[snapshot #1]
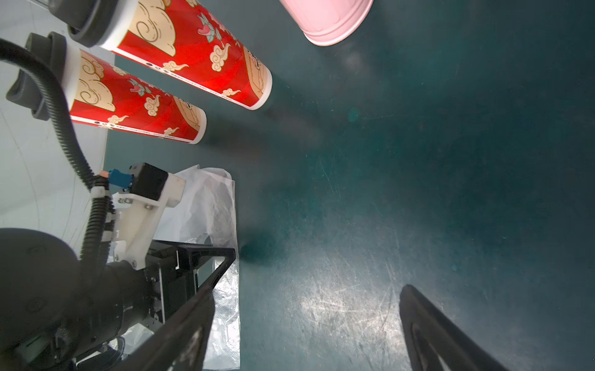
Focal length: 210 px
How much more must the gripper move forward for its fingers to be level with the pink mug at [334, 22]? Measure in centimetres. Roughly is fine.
roughly 21 centimetres
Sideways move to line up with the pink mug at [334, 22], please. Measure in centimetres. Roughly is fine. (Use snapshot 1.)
right: 3 centimetres
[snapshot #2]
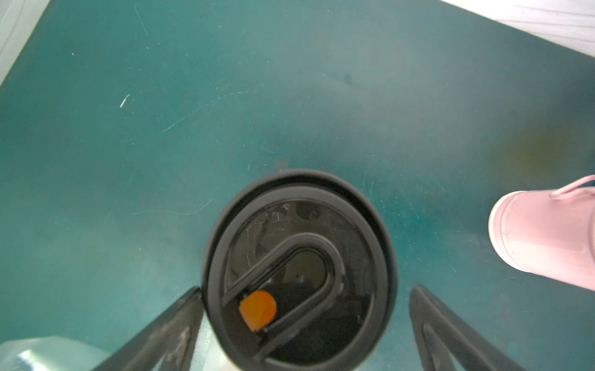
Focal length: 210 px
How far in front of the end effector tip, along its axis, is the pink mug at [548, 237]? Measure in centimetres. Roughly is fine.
roughly 10 centimetres
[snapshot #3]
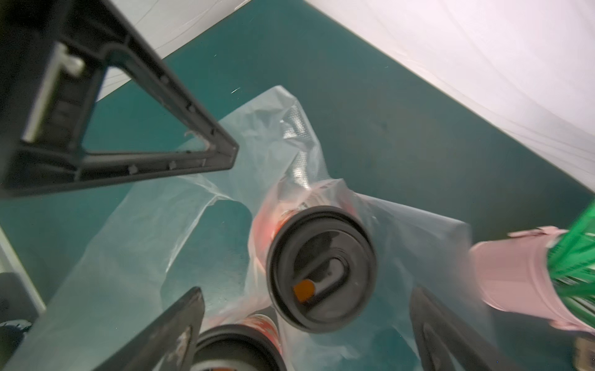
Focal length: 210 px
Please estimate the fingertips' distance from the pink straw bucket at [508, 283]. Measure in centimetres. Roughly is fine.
roughly 33 centimetres
